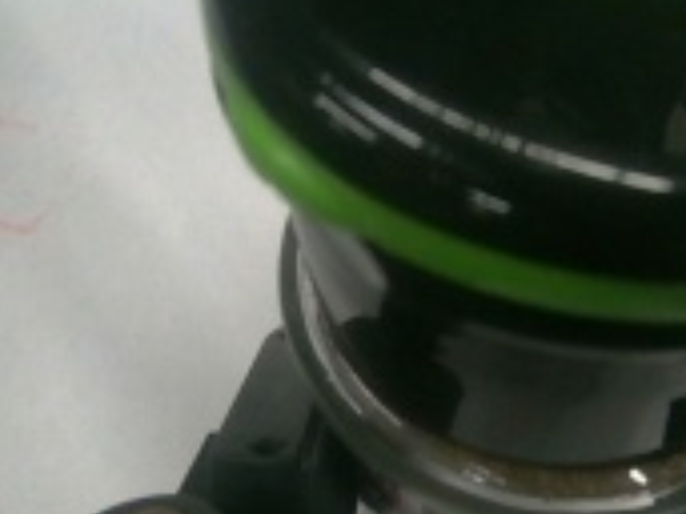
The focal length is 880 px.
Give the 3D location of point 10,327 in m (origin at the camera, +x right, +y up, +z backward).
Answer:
(-0.058, -0.013, -0.159)

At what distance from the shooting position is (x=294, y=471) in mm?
67

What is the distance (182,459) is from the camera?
0.467 feet

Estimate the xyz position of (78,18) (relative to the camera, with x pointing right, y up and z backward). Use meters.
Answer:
(-0.056, 0.051, -0.200)

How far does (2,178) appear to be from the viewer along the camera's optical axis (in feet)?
0.582

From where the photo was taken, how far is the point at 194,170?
0.573 ft

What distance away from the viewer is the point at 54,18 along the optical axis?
7.91 inches

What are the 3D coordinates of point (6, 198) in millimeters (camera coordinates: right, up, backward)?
(-63, 11, -175)

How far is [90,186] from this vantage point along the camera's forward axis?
0.175 m

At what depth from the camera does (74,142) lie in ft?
0.594

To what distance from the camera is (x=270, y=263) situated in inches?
6.36

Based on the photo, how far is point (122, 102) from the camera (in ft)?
0.610
